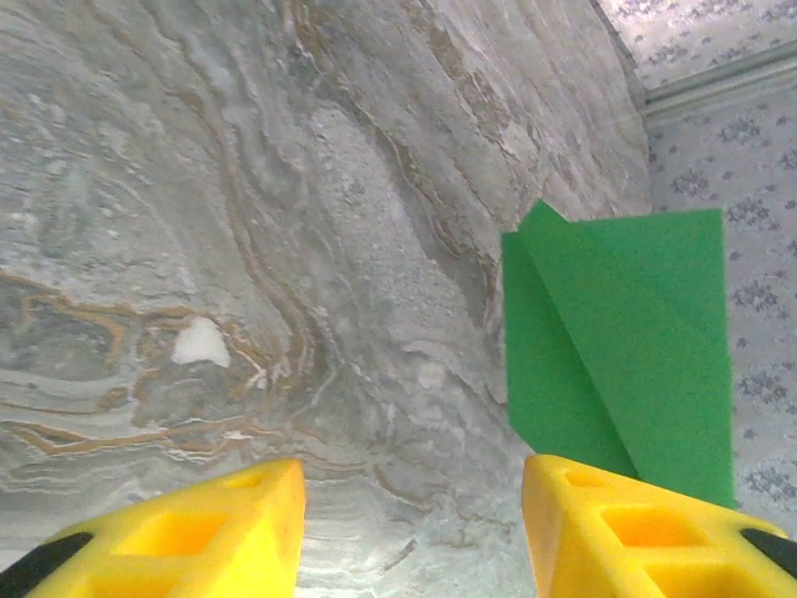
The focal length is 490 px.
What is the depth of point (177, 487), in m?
0.17
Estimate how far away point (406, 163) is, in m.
0.27
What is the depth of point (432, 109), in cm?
29.7
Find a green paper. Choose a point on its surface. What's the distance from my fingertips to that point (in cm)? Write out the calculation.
Where the fingertips would meet: at (411, 483), depth ~ 9.3 cm
Green paper: at (618, 361), depth ~ 20.7 cm
Forward = object depth - fingertip depth = 20.7 - 9.3 = 11.4 cm
Right of the fingertips ~ 9.0 cm
Down from the fingertips ~ -0.9 cm
Distance = sqrt(forward**2 + right**2 + down**2) = sqrt(11.4**2 + 9.0**2 + (-0.9)**2) = 14.6 cm
